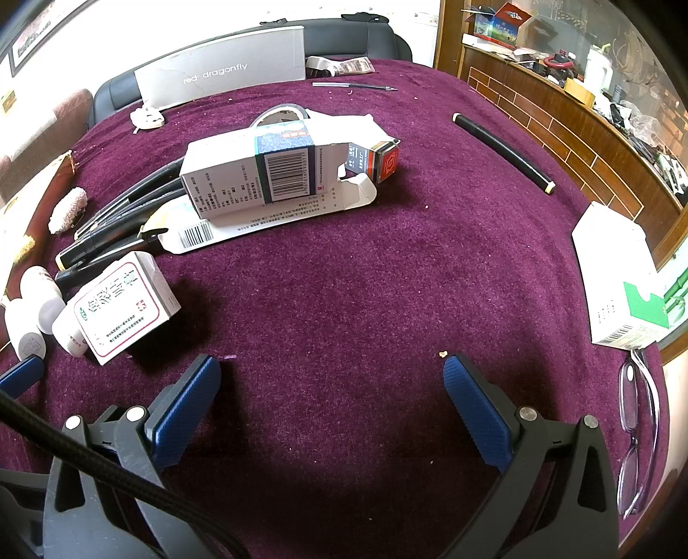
**Question:** Tell me how far into the scene point (514, 205) sits, measured from the camera.
**Answer:** Around 6.8 inches.

**Question:** Of point (355, 136) and point (443, 110), which lies nearer to the camera?
**Answer:** Point (355, 136).

**Question:** Which one is closer up, point (413, 378) or point (491, 286)?
**Answer:** Point (413, 378).

